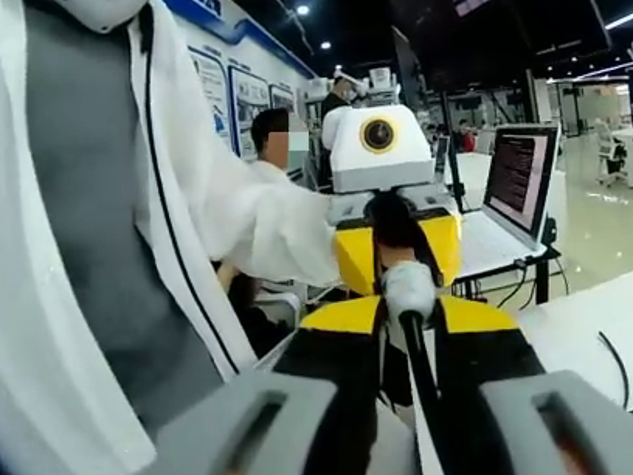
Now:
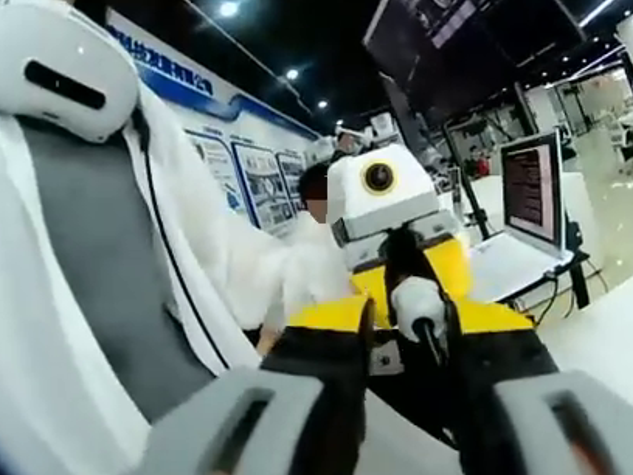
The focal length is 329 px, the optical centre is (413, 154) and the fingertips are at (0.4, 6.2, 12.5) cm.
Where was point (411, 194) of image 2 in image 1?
[409, 160]
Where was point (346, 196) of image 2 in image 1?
[340, 146]
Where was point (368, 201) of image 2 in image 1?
[362, 156]
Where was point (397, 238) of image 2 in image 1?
[385, 201]
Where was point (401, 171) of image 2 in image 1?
[402, 134]
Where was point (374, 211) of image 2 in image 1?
[366, 168]
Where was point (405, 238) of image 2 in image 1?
[395, 203]
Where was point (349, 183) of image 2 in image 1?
[346, 134]
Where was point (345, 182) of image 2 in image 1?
[341, 132]
